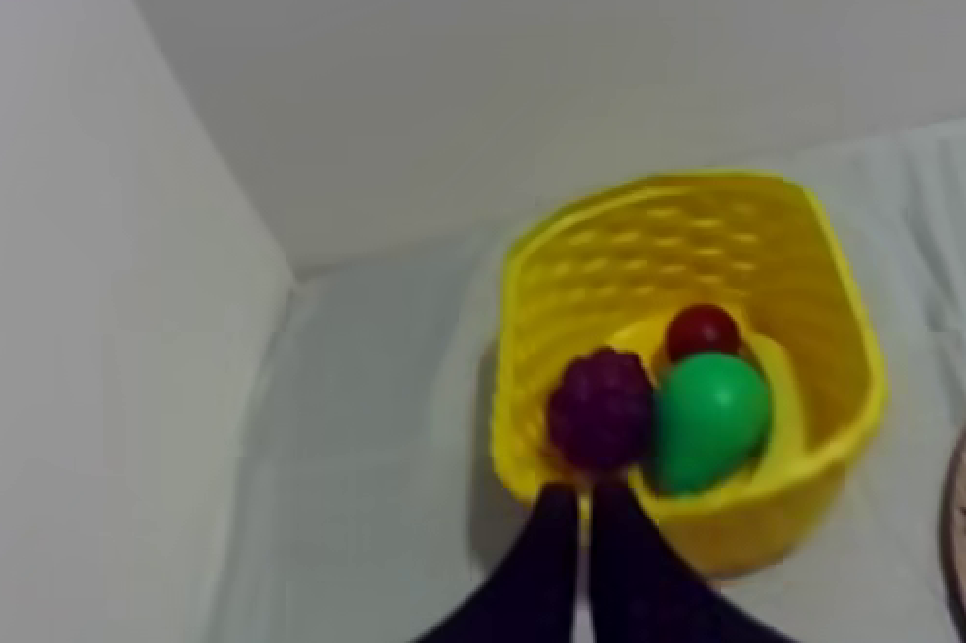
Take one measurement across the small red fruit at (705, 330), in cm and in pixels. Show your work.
Real span ≈ 4.4 cm
Edges: (666, 335), (735, 327)
Apparent span = √((735 - 666)² + (335 - 327)²) = 69 px
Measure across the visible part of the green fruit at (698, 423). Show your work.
Real span ≈ 6.2 cm
Edges: (657, 423), (768, 423)
Apparent span = 768 - 657 = 111 px
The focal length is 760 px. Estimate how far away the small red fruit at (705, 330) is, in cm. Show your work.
Distance from the camera = focal length · real span / apparent span = 760 · 4.4 / 69 = 48.5 cm
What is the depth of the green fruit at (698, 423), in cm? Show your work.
Distance from the camera = focal length · real span / apparent span = 760 · 6.2 / 111 = 42.5 cm
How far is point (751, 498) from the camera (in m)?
0.297
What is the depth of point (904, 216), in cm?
51.6
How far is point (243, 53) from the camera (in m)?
0.554
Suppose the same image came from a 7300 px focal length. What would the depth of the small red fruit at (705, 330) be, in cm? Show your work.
Distance from the camera = focal length · real span / apparent span = 7300 · 4.4 / 69 = 465.5 cm
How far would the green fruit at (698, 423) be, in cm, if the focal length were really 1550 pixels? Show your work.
Distance from the camera = focal length · real span / apparent span = 1550 · 6.2 / 111 = 86.6 cm
